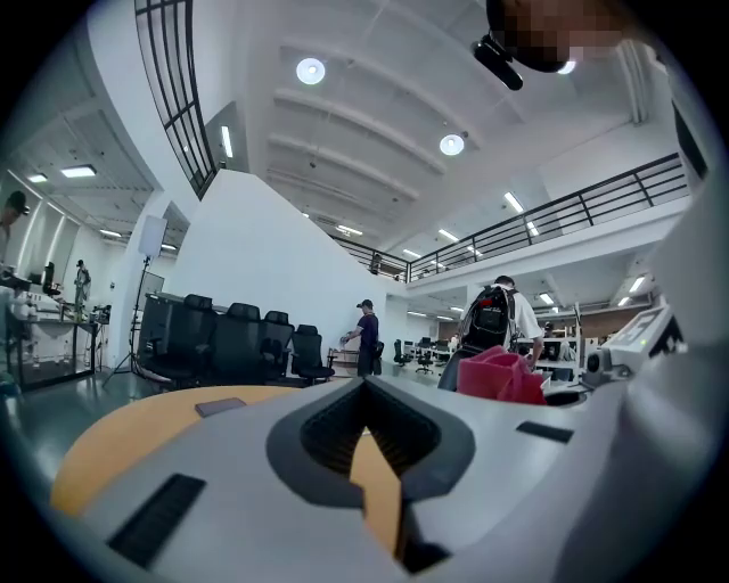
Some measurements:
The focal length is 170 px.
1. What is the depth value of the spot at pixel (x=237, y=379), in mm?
roughly 1418 mm
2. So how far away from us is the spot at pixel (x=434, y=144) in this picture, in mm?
roughly 5136 mm
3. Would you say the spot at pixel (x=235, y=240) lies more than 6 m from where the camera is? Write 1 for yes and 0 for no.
0
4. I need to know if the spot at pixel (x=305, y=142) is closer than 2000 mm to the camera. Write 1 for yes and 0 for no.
0
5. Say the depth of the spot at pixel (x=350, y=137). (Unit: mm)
roughly 5204 mm
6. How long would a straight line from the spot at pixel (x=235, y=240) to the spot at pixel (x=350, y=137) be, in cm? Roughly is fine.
roughly 586 cm
